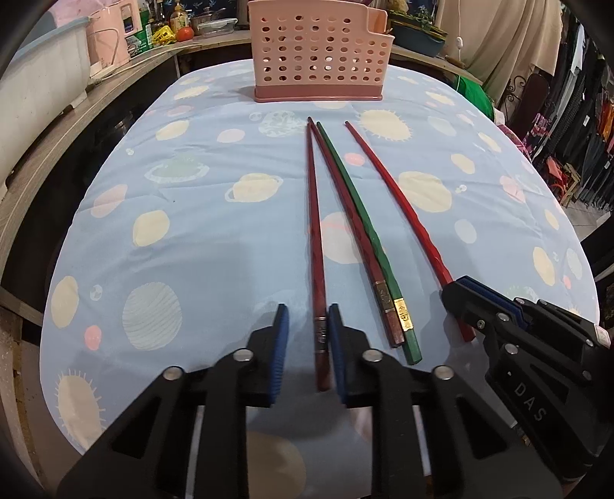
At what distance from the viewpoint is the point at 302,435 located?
0.093 metres

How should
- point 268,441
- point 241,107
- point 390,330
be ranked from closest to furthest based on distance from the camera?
point 268,441
point 390,330
point 241,107

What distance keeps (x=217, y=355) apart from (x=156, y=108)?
381 millimetres

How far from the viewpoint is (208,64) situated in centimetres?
57.5

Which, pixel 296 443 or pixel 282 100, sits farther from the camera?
pixel 282 100

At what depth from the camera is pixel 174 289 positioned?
5.13 inches

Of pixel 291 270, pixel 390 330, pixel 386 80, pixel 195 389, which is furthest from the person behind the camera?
pixel 386 80

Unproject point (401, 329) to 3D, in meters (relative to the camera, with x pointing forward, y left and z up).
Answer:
(0.120, -0.053, -0.045)

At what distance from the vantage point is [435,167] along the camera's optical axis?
205 mm

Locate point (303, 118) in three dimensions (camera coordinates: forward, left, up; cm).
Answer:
(23.5, 0.5, 14.5)

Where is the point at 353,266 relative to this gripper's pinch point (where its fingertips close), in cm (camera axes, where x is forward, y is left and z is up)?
(1.4, -2.9, 2.4)

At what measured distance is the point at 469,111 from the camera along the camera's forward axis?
12.87 inches

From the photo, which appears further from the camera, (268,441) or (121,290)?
(121,290)

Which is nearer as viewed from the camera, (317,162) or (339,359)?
(339,359)

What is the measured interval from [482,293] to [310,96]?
0.292 m

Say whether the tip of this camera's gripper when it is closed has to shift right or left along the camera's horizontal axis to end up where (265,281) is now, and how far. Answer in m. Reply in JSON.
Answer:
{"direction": "left", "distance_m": 0.025}

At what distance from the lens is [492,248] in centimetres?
15.8

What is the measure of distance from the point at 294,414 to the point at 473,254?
0.169 metres

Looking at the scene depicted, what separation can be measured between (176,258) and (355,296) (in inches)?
4.65

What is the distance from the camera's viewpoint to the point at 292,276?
140mm

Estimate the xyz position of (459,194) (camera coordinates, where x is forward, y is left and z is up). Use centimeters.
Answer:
(18.8, -14.5, 5.2)

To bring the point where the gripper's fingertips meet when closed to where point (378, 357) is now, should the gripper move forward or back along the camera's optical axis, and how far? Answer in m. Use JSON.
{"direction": "back", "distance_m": 0.055}

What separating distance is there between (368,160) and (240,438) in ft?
0.709

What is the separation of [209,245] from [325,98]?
0.247 m

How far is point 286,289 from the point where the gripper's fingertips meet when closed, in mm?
17

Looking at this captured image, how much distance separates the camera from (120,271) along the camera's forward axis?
0.132 meters

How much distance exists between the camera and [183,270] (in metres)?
0.137
